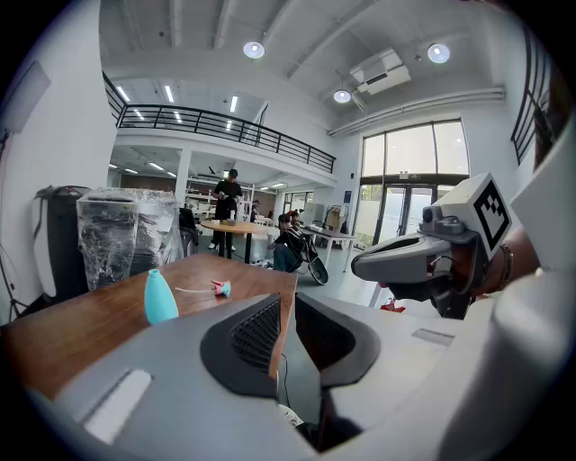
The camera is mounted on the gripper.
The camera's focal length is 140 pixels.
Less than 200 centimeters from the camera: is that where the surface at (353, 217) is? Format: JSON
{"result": false}
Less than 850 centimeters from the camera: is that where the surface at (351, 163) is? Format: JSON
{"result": true}
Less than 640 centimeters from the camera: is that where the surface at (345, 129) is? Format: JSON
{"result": true}
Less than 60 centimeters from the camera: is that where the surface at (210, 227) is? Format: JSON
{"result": false}
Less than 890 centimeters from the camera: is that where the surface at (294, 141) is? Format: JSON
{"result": true}
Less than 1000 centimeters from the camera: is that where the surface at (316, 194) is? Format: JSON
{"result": true}
